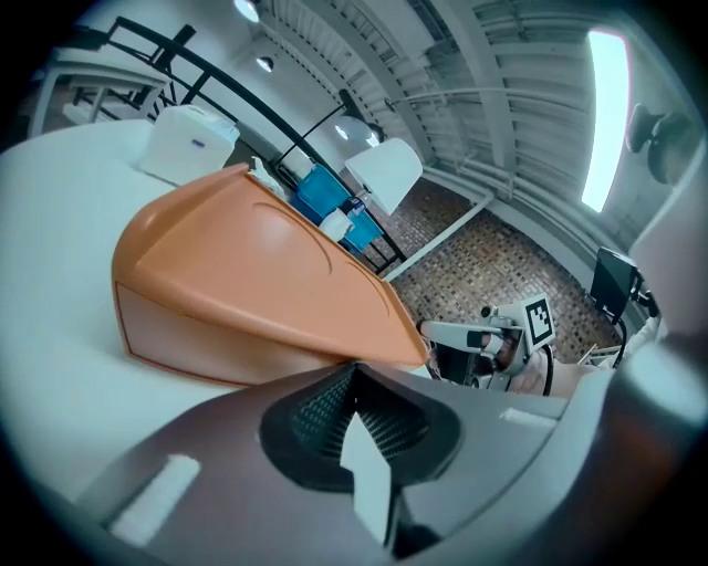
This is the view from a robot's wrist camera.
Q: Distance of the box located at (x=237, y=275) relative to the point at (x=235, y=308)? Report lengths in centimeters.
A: Just about 2.1 cm.
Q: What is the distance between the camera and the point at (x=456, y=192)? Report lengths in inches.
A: Close to 95.5 in.
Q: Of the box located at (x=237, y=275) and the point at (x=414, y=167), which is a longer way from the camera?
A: I'd go with the point at (x=414, y=167).
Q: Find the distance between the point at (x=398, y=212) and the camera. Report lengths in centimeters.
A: Roughly 298.2 cm from the viewpoint.
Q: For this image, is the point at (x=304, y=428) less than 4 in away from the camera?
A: Yes
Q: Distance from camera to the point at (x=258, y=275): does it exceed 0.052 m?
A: Yes
